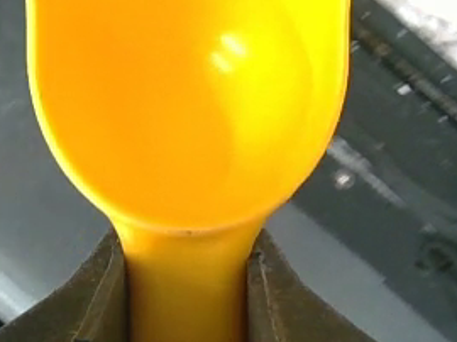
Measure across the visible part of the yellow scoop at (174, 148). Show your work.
True span ≈ 5.0 cm
Edge pixels: (53, 148), (324, 148)
Apparent span = 324 − 53 = 271 px
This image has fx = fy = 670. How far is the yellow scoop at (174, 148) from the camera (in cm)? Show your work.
Distance = focal length × true span ÷ apparent span = 670 × 5.0 ÷ 271 = 12.4 cm
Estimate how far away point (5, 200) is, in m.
0.627
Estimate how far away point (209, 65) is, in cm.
12.3
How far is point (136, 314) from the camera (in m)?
0.118
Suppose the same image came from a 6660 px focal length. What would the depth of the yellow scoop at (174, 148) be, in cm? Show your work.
Distance = focal length × true span ÷ apparent span = 6660 × 5.0 ÷ 271 = 122.9 cm
